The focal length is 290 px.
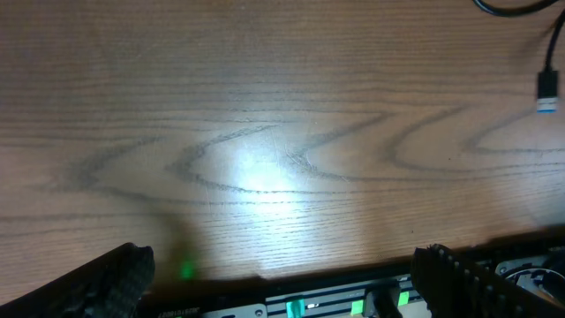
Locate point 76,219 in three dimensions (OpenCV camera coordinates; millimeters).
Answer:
(-203, 58, 276)

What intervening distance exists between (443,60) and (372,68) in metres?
0.071

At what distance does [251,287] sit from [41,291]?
31.7 cm

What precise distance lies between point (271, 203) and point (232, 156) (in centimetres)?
6.8

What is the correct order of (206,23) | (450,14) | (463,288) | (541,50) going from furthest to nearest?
(541,50) → (450,14) → (206,23) → (463,288)

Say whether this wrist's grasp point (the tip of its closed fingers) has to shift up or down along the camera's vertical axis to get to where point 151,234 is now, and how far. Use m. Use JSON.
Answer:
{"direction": "down", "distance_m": 0.044}

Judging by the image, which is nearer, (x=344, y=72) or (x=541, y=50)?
(x=344, y=72)

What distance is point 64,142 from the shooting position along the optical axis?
24.3 centimetres

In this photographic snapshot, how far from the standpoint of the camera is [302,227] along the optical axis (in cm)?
32.5

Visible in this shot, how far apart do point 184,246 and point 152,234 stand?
36mm

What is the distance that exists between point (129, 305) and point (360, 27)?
0.807ft

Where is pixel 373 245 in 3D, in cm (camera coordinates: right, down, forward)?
(11.1, 10.6, 35.5)

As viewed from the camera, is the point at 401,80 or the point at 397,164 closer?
the point at 401,80

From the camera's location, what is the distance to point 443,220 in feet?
1.169

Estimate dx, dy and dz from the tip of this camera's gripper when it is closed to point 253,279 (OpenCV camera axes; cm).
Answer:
(-3.6, 11.2, 25.2)

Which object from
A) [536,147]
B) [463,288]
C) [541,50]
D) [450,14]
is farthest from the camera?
[536,147]

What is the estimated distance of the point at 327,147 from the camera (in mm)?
286

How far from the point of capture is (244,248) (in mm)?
325

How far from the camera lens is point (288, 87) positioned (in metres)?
0.254

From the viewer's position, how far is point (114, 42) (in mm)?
217

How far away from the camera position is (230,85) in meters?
0.245

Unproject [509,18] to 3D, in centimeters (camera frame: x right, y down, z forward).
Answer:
(20.5, -12.8, 25.8)

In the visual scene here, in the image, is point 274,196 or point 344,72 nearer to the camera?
point 344,72

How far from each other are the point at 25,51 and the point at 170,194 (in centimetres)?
15.7

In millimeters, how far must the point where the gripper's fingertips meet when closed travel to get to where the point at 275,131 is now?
184

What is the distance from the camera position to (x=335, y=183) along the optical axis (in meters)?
0.306

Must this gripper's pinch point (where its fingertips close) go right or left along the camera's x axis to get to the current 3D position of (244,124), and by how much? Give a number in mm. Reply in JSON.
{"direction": "left", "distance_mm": 36}
